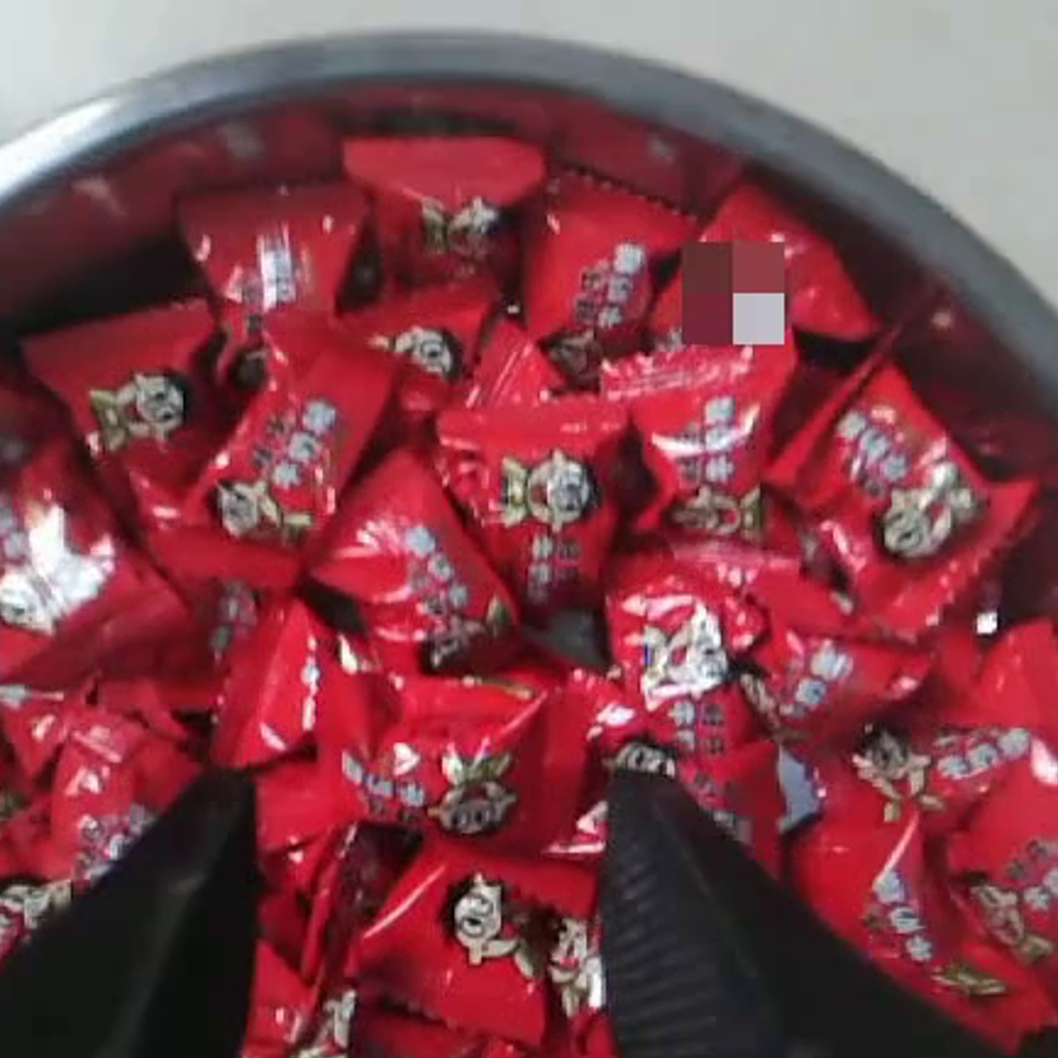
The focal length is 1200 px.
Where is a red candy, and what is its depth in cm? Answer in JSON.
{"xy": [445, 194], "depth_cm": 18.0}
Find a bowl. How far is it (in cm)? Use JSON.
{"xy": [54, 230], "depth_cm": 18.2}
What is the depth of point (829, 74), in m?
0.213
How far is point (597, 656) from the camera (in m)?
0.199
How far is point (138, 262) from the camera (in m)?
0.195
